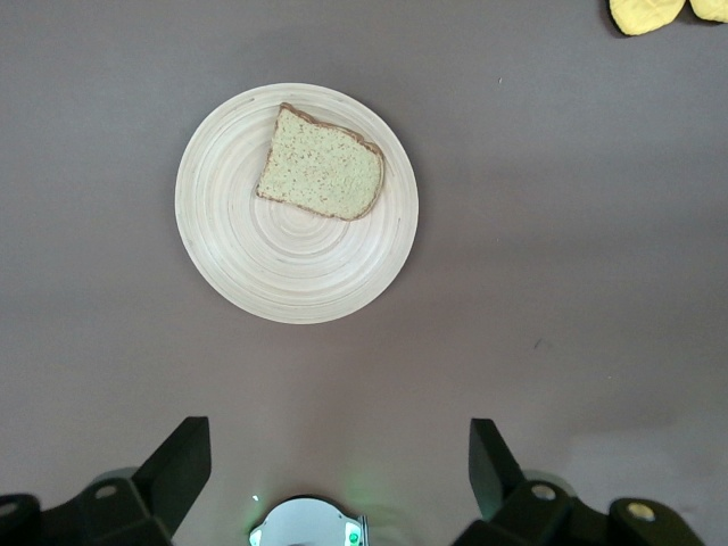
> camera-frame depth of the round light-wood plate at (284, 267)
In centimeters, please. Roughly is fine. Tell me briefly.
Close to 60 cm.
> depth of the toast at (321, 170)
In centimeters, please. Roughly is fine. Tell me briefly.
Close to 54 cm.
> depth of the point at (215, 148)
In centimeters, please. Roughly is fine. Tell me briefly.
Close to 53 cm.
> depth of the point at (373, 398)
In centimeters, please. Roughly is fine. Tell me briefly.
Close to 68 cm.
